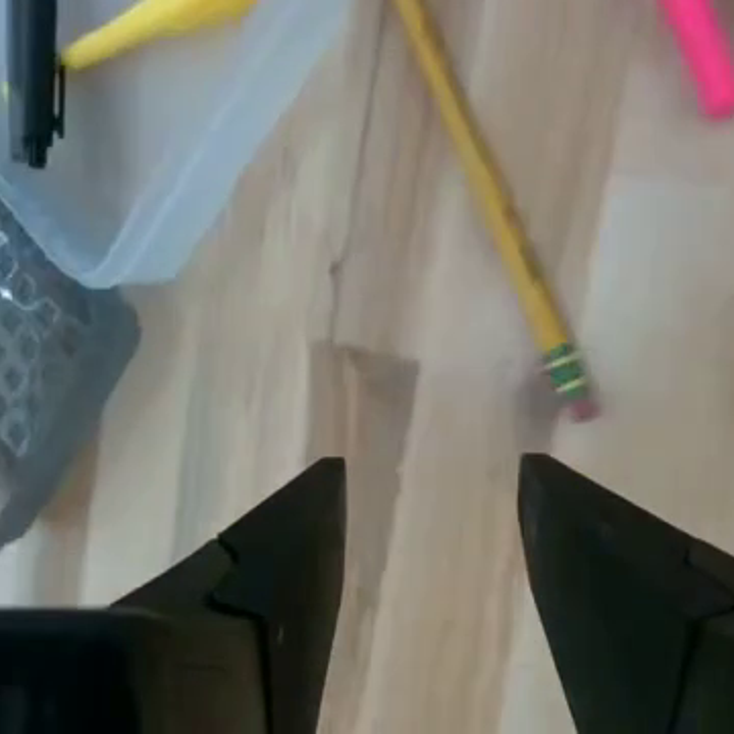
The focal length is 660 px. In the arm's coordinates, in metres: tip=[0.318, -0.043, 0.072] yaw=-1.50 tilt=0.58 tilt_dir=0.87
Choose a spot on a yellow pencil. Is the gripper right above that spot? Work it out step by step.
Yellow pencil: pixel (563, 363)
Going straight down, the gripper lands at: (542, 453)
Offset right in the image ≈ 0.008 m
Offset up in the image ≈ 0.025 m
Image right, in the arm's axes = (cos(yaw), sin(yaw)) = (cos(-1.50), sin(-1.50)) = (0.071, -0.997)
Image up, in the arm's axes = (-sin(yaw), cos(yaw)) = (0.997, 0.071)
Move = offset right × image right + offset up × image up = 0.008 × (0.071, -0.997) + 0.025 × (0.997, 0.071) = (0.025, -0.006) m
Target = tip + move = (0.318, -0.043) + (0.025, -0.006) = (0.343, -0.049) m
Length of the move = √(0.025² + (-0.006)²) = 0.026 m
Lined up (within 0.02 m)? 0.026 ≥ 0.02, so no
